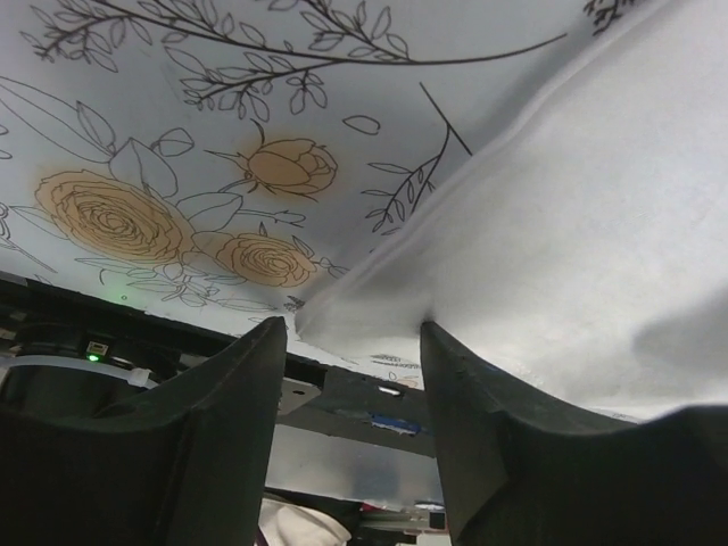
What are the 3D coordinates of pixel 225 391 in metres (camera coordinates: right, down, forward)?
(-0.025, 0.022, 0.085)

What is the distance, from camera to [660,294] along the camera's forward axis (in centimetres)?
11.5

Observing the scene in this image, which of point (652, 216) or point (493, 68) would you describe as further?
point (652, 216)

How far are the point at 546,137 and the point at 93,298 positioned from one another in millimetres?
159

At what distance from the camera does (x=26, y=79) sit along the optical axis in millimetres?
83

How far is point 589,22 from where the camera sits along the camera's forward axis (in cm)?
6.3

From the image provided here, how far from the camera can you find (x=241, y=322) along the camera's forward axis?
16.5 cm

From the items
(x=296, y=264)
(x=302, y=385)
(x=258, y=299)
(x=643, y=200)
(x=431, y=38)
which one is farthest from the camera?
(x=302, y=385)

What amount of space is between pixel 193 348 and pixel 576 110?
17.1 cm

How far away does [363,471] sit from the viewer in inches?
16.84

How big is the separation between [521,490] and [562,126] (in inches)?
2.31

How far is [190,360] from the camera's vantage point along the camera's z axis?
0.643ft

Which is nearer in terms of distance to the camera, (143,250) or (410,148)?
(410,148)

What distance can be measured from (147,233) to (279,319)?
0.155 feet

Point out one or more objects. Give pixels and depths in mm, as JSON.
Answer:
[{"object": "clothing", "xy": [546, 228], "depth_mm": 99}]

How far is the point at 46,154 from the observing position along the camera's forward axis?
3.92 inches

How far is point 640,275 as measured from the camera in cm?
11.0

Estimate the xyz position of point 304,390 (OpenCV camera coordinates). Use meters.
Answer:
(-0.025, 0.055, 0.218)
